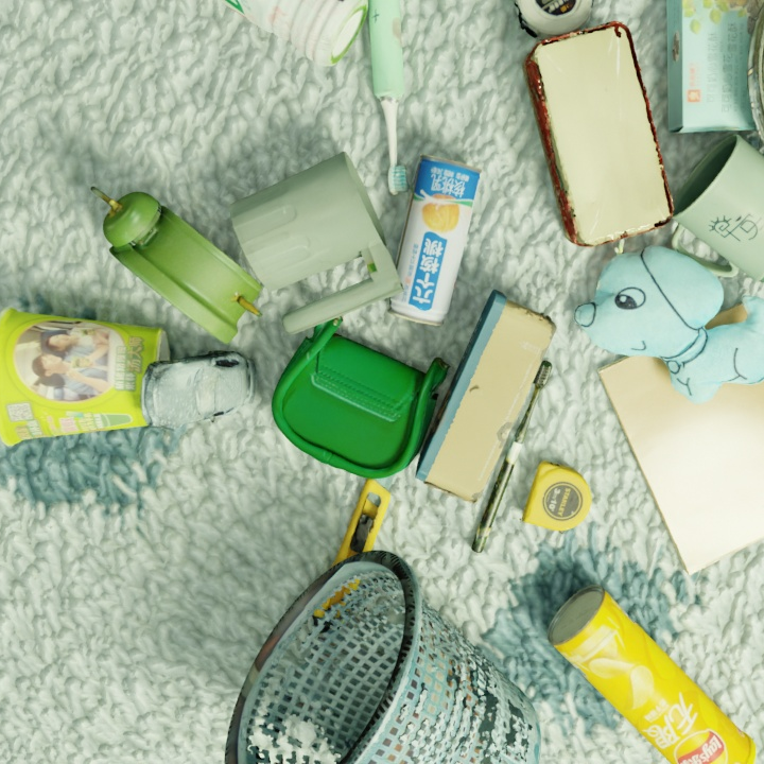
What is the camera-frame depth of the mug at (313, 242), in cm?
78.9
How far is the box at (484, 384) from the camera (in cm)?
82.1
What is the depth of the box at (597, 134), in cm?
79.6
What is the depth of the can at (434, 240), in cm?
81.4
